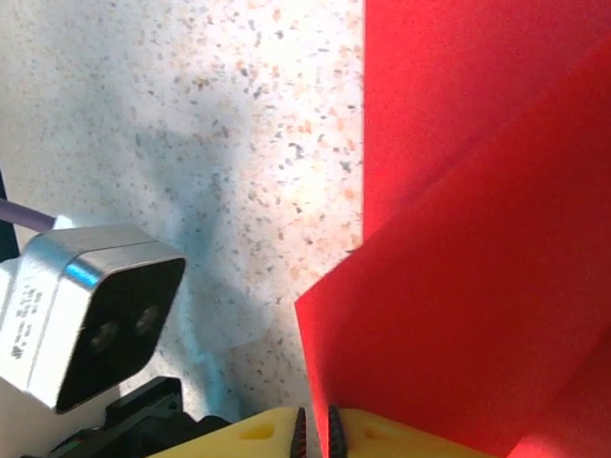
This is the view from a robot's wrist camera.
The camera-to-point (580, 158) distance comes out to 7.2 centimeters.
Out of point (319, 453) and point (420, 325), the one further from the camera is point (319, 453).
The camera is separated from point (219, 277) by 17.5 centimeters.
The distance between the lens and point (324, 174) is 12.0 centimeters.
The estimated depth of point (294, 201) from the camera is 13.2 centimeters.
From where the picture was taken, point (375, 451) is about 6.9 centimeters away.
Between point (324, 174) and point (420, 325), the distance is 4.7 centimeters.
